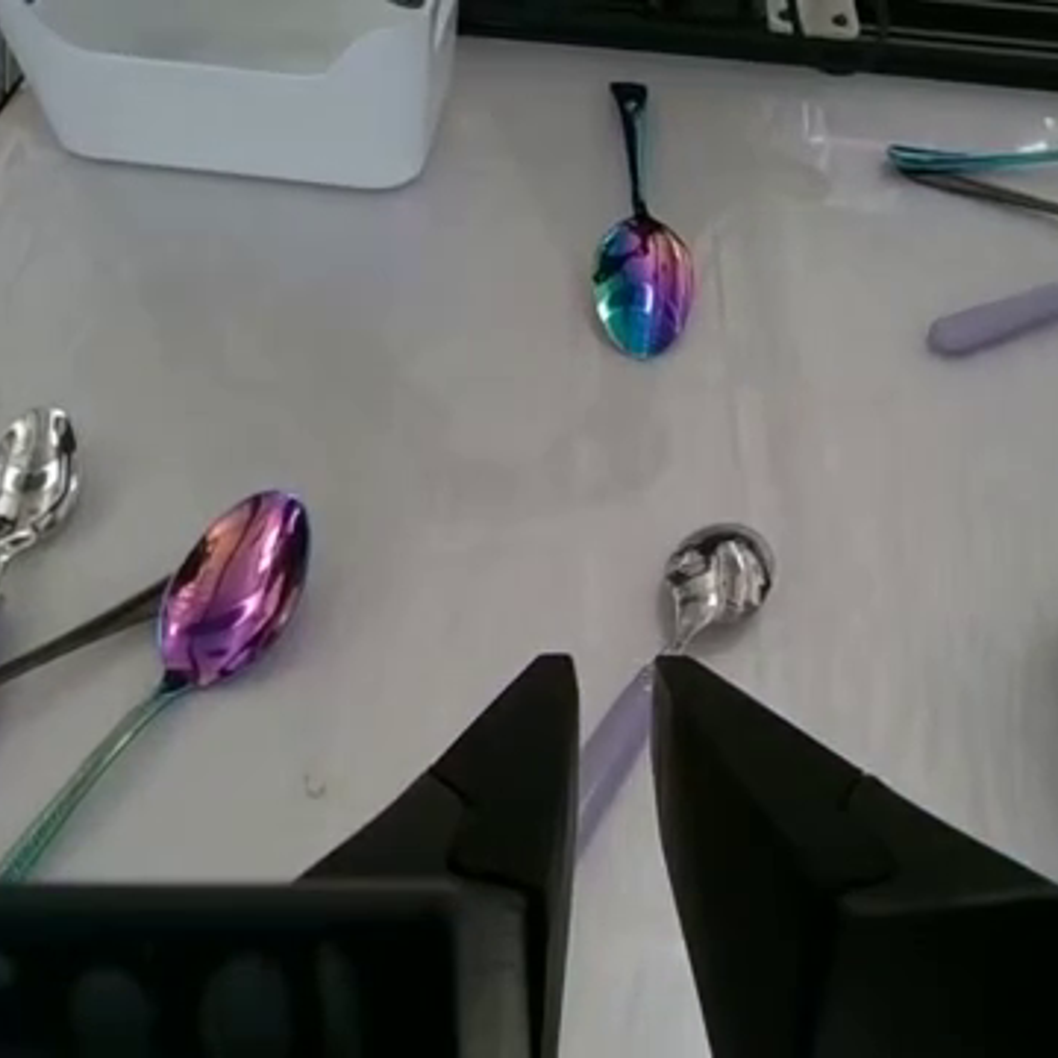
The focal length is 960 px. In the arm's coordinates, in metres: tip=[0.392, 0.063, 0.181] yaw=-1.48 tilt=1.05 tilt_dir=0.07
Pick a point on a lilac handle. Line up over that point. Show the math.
Lilac handle: pixel (615, 753)
Where the gripper would land: (544, 1041)
Gap right in the image ≈ 0.022 m
Gap up in the image ≈ 0.080 m
Image right, in the arm's axes = (cos(yaw), sin(yaw)) = (cos(-1.48), sin(-1.48)) = (0.091, -0.996)
Image up, in the arm's axes = (-sin(yaw), cos(yaw)) = (0.996, 0.091)
Move = gap right * image right + gap up * image up = 0.022 * (0.091, -0.996) + 0.080 * (0.996, 0.091) = (0.082, -0.015) m
Goal = tip + move = (0.392, 0.063) + (0.082, -0.015) = (0.474, 0.048) m
Distance to move = sqrt(0.082^2 + (-0.015)^2) = 0.083 m
Lined up before moving (within 0.02 m)? 0.083 >= 0.02, so no
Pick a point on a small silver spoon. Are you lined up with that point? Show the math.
Small silver spoon: pixel (19, 483)
Where the gripper would land: (544, 1041)
Gap right in the image ≈ -0.179 m
Gap up in the image ≈ 0.165 m
Image right, in the arm's axes = (cos(yaw), sin(yaw)) = (cos(-1.48), sin(-1.48)) = (0.091, -0.996)
Image up, in the arm's axes = (-sin(yaw), cos(yaw)) = (0.996, 0.091)
Move = gap right * image right + gap up * image up = -0.179 * (0.091, -0.996) + 0.165 * (0.996, 0.091) = (0.148, 0.193) m
Goal = tip + move = (0.392, 0.063) + (0.148, 0.193) = (0.540, 0.256) m
Distance to move = sqrt(0.148^2 + 0.193^2) = 0.243 m
Lined up (within 0.02 m)? 0.243 >= 0.02, so no
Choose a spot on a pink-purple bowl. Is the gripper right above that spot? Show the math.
Pink-purple bowl: pixel (233, 577)
Where the gripper would land: (544, 1041)
Gap right in the image ≈ -0.096 m
Gap up in the image ≈ 0.122 m
Image right, in the arm's axes = (cos(yaw), sin(yaw)) = (cos(-1.48), sin(-1.48)) = (0.091, -0.996)
Image up, in the arm's axes = (-sin(yaw), cos(yaw)) = (0.996, 0.091)
Move = gap right * image right + gap up * image up = -0.096 * (0.091, -0.996) + 0.122 * (0.996, 0.091) = (0.113, 0.107) m
Goal = tip + move = (0.392, 0.063) + (0.113, 0.107) = (0.505, 0.170) m
Distance to move = sqrt(0.113^2 + 0.107^2) = 0.156 m
Lined up (within 0.02 m)? 0.156 >= 0.02, so no
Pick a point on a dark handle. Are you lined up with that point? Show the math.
Dark handle: pixel (630, 133)
Where the gripper would land: (544, 1041)
Gap right in the image ≈ 0.047 m
Gap up in the image ≈ 0.404 m
Image right, in the arm's axes = (cos(yaw), sin(yaw)) = (cos(-1.48), sin(-1.48)) = (0.091, -0.996)
Image up, in the arm's axes = (-sin(yaw), cos(yaw)) = (0.996, 0.091)
Move = gap right * image right + gap up * image up = 0.047 * (0.091, -0.996) + 0.404 * (0.996, 0.091) = (0.407, -0.010) m
Goal = tip + move = (0.392, 0.063) + (0.407, -0.010) = (0.799, 0.053) m
Distance to move = sqrt(0.407^2 + (-0.010)^2) = 0.407 m
Lined up (within 0.02 m)? 0.407 >= 0.02, so no
